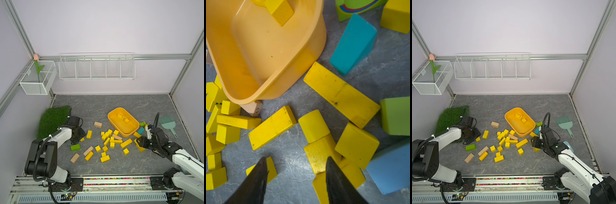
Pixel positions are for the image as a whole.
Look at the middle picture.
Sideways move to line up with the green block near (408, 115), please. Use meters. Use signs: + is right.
0.093

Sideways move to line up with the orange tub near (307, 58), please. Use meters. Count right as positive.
0.014

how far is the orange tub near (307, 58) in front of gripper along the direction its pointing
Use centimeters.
7.8

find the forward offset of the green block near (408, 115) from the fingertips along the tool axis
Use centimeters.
1.7

